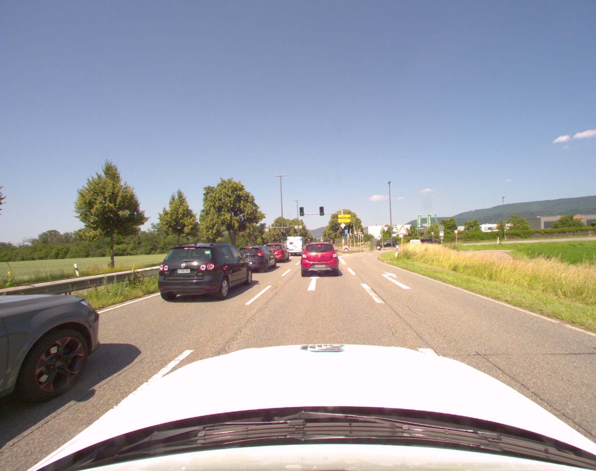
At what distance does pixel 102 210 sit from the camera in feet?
89.2

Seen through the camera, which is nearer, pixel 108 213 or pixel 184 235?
pixel 108 213

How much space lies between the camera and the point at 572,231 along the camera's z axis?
56030 mm

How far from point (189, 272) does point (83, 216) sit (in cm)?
2655

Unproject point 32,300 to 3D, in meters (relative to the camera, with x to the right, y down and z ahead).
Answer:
(-2.64, 0.65, 2.91)

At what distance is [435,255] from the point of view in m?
16.4

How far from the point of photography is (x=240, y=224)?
6618cm

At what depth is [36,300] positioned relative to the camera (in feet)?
9.55

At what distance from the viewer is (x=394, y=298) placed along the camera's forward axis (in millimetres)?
6863

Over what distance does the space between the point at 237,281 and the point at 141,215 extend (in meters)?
25.3

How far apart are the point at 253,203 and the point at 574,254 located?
55817 millimetres

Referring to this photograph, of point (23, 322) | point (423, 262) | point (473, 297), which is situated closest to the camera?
point (23, 322)

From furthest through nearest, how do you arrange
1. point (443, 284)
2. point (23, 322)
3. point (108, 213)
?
point (108, 213), point (443, 284), point (23, 322)

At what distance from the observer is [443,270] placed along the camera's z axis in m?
12.9

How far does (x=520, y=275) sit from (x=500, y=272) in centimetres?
83

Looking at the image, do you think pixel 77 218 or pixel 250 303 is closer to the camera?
pixel 250 303

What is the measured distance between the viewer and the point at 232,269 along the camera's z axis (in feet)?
27.2

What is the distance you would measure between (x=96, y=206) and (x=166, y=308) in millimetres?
25812

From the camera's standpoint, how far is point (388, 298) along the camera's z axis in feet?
23.2

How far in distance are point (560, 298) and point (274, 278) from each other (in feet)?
31.3

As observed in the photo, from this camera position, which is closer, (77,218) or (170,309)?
(170,309)

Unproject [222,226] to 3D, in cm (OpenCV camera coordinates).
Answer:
(-1598, -189, 5919)

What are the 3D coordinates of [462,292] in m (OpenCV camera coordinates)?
(4.74, 1.61, 7.36)
